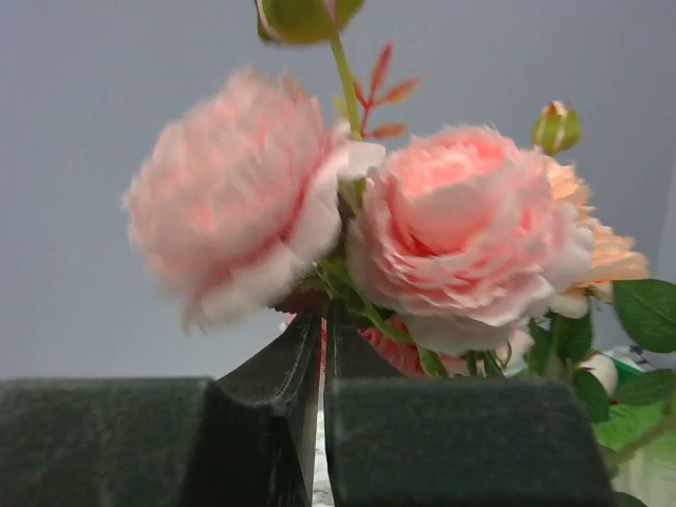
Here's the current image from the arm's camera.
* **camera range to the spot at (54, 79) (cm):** 45.3
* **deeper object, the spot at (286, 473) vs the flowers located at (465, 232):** flowers located at (465, 232)
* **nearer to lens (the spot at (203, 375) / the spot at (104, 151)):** spot at (104, 151)
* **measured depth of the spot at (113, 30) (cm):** 44.0
